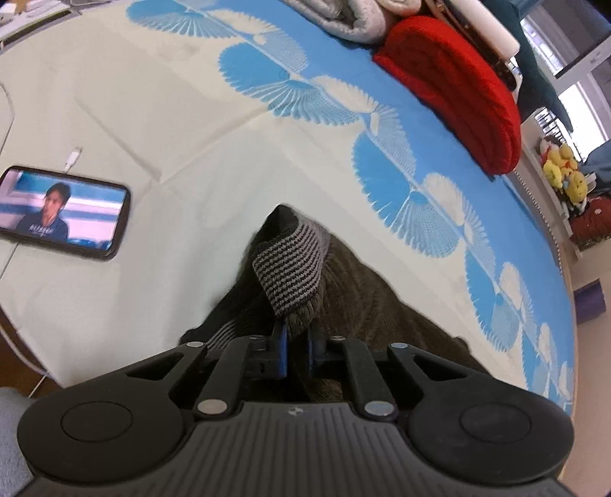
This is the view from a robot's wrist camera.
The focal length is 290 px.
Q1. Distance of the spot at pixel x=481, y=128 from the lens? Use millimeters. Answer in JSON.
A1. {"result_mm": 681}

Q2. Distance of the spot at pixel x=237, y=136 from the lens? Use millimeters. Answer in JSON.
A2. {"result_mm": 335}

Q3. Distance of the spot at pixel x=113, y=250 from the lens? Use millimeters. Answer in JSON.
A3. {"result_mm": 213}

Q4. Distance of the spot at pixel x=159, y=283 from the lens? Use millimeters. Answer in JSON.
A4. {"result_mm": 230}

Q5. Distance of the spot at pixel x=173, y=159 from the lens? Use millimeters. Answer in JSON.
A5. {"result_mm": 281}

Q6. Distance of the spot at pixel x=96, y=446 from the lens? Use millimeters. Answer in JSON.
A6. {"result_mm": 37}

